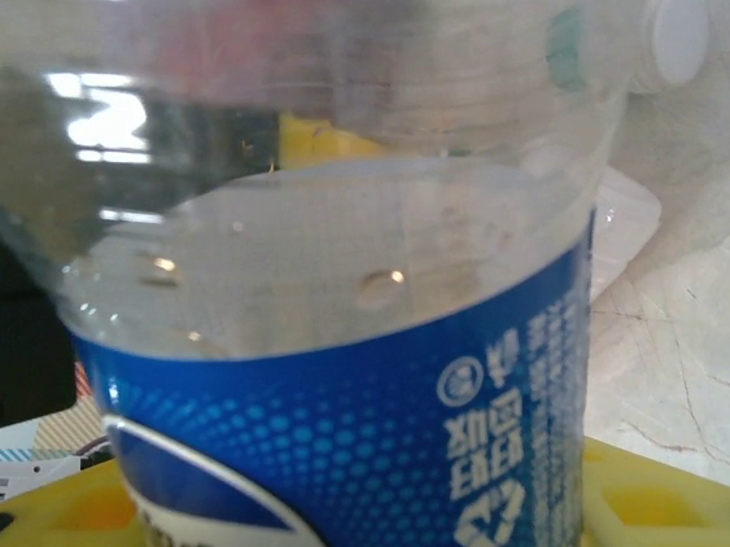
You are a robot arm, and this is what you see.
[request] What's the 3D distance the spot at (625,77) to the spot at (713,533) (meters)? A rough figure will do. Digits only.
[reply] 0.21
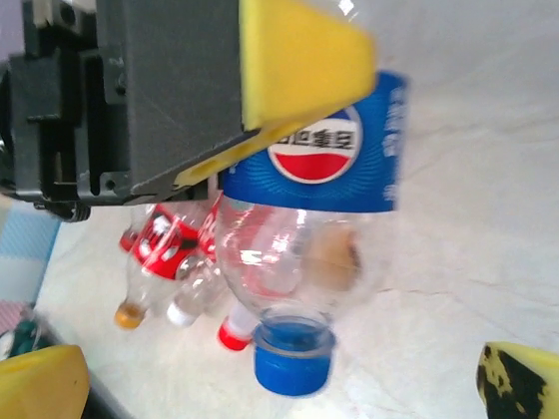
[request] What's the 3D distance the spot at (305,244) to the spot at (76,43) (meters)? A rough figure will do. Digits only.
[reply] 0.10
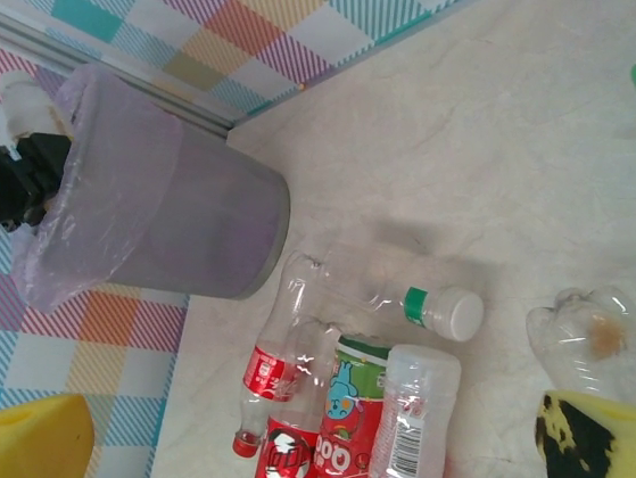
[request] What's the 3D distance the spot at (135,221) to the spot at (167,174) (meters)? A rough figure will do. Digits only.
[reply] 0.06
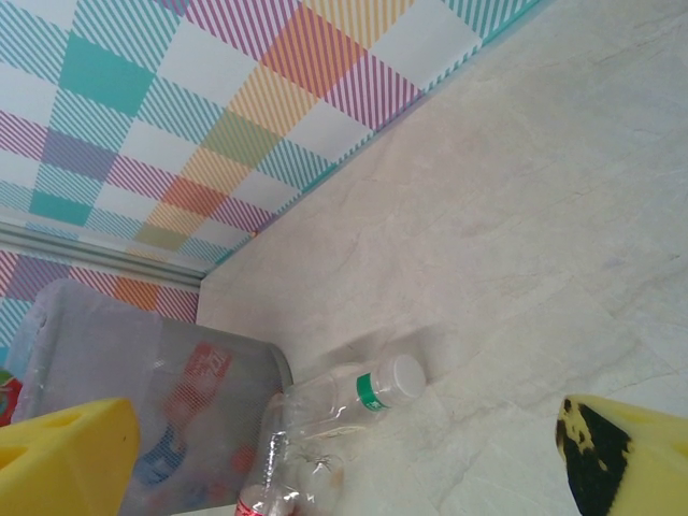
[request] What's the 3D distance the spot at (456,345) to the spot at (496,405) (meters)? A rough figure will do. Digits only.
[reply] 0.06
